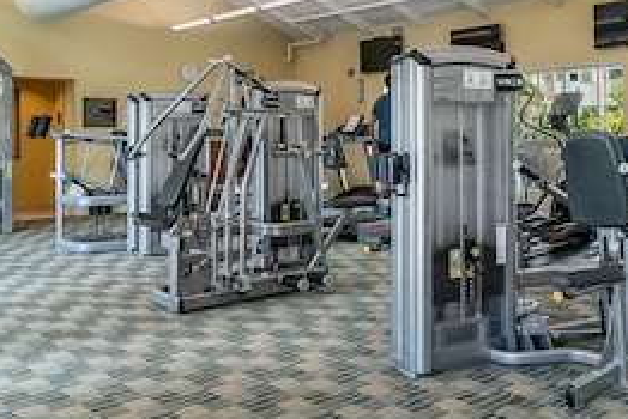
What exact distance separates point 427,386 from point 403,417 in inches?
16.2

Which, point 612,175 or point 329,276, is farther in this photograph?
point 329,276

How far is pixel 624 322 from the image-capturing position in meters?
3.47

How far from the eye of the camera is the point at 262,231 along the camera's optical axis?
554 centimetres

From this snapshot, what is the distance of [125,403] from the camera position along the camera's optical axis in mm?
3421

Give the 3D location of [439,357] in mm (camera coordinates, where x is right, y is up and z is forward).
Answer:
(667, -760, 3681)

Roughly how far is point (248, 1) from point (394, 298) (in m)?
10.3

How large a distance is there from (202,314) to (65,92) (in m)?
8.73

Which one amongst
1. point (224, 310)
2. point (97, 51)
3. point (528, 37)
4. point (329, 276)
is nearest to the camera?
point (224, 310)

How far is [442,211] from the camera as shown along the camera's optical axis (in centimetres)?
366

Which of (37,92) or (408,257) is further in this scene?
(37,92)

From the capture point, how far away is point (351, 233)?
28.7 ft

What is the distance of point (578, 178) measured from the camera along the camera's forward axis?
3.48m

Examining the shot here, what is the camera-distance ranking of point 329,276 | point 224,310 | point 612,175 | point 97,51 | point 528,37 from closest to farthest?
point 612,175, point 224,310, point 329,276, point 528,37, point 97,51

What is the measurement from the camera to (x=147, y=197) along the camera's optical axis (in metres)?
7.62

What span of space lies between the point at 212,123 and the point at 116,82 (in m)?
8.05

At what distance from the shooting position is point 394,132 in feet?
11.8

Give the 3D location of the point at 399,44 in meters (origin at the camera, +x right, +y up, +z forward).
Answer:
(1.56, 2.98, 12.36)

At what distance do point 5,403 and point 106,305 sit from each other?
198cm

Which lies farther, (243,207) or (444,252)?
(243,207)

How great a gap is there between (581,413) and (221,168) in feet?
11.5

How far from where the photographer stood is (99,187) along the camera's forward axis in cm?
915

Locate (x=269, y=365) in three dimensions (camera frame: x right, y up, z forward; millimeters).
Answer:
(-214, -820, 3916)
